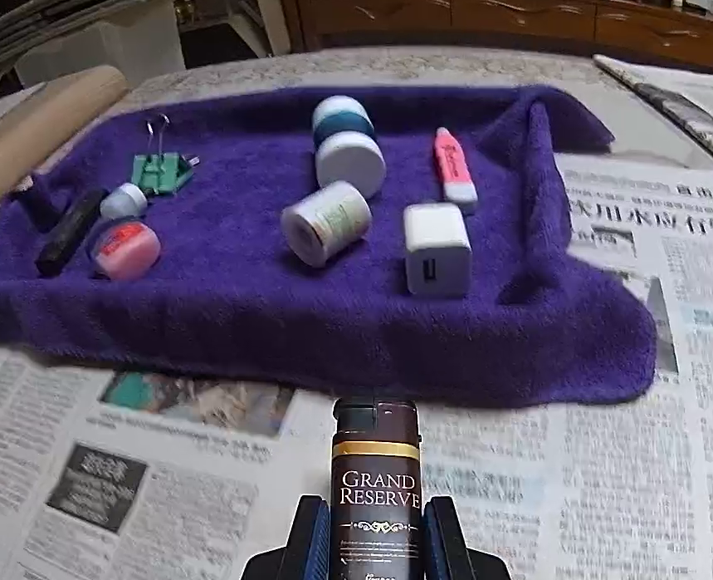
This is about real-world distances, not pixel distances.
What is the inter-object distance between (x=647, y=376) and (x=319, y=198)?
15.6cm

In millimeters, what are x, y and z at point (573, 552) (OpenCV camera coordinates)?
(66, 77, 130)

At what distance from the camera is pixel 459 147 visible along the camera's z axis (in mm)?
287

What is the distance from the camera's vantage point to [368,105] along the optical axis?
0.324 meters

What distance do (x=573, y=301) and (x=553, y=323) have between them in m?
0.011

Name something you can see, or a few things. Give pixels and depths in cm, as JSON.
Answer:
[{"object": "dark little bottle", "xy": [376, 548], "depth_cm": 10.4}]

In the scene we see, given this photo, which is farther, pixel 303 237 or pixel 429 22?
pixel 429 22

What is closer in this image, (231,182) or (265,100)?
(231,182)

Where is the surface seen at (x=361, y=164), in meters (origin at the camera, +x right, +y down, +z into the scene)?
(0.002, -0.065, 0.259)

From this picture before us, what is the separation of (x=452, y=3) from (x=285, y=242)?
1.931m

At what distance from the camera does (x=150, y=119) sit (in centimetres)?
36.9

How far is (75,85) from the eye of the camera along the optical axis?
0.513 metres

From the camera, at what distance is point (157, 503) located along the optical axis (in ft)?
0.522

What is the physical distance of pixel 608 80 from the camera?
1.395 feet

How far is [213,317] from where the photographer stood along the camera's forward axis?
0.180 metres

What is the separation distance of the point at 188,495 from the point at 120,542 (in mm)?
31

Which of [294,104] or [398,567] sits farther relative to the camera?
[294,104]

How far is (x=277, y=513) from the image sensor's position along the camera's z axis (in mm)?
153
